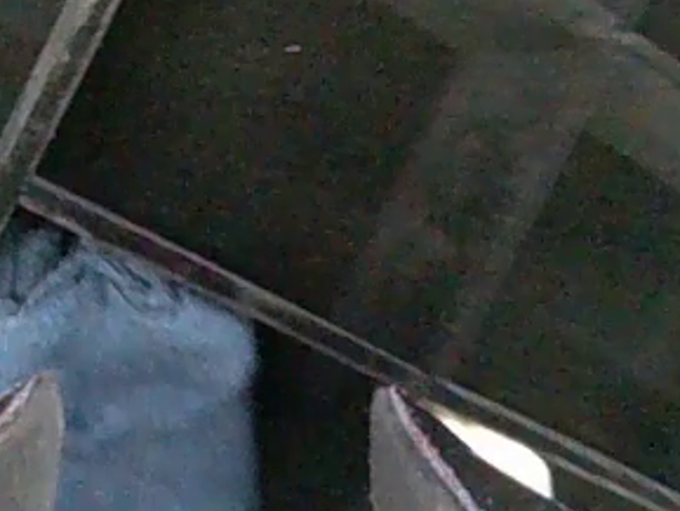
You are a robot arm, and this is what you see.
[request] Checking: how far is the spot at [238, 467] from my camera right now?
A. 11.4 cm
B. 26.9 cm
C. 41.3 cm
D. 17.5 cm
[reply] D
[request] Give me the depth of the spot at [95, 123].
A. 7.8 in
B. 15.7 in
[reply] A
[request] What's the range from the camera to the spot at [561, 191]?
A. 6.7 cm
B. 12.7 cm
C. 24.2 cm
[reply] C
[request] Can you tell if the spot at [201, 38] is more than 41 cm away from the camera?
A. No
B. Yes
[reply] A
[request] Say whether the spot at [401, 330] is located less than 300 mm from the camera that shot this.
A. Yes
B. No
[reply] A
